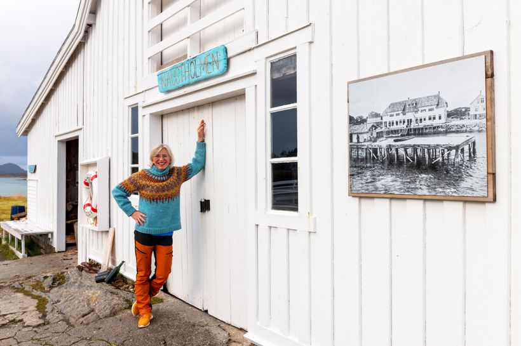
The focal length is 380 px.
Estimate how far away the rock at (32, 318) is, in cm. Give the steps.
Endpoints: (21, 319), (43, 319)
Physical span ≈ 24.7 cm
Span in pixels = 43 - 21 = 22 px
Depth = focal length × physical span / span in pixels = 380 × 24.7 / 22 = 426.6 cm
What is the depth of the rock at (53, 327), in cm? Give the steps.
Endpoints: (43, 331), (68, 325)
Physical span ≈ 27.3 cm
Span in pixels = √((68 - 43)² + (331 - 325)²) = 26 px
Depth = focal length × physical span / span in pixels = 380 × 27.3 / 26 = 399.0 cm
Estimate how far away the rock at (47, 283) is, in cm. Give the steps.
Endpoints: (49, 274), (45, 291)
Physical span ≈ 24.5 cm
Span in pixels = √((49 - 45)² + (291 - 274)²) = 17 px
Depth = focal length × physical span / span in pixels = 380 × 24.5 / 17 = 547.6 cm
